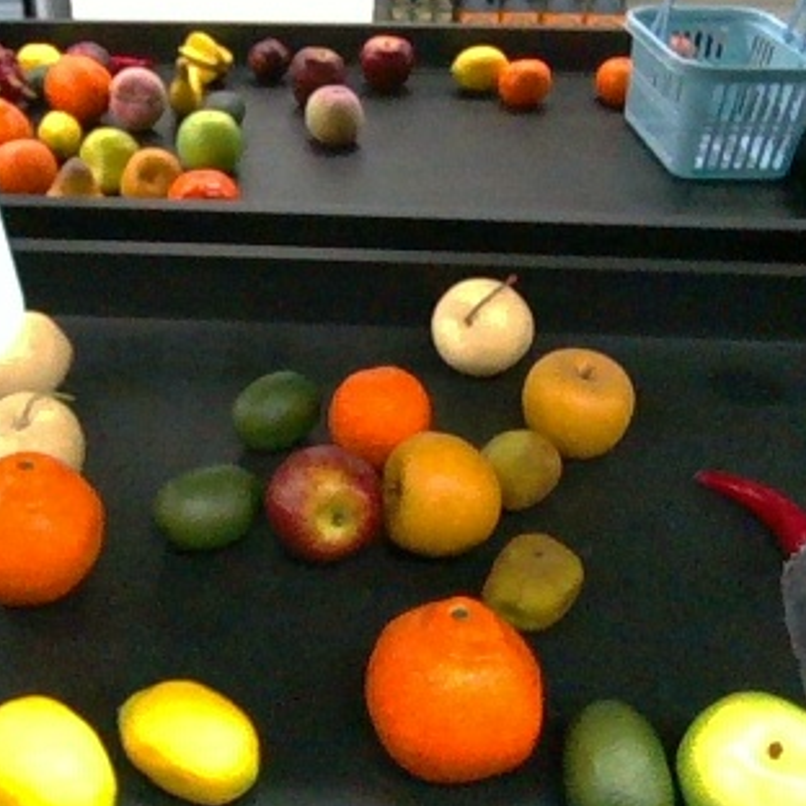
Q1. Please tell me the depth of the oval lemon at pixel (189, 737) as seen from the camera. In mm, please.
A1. 543 mm

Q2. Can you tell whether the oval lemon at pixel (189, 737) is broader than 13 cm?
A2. no

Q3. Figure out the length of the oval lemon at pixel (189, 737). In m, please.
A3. 0.084 m

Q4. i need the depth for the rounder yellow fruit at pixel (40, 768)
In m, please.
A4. 0.515 m

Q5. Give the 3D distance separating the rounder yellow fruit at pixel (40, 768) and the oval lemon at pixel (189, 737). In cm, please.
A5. 7.8 cm

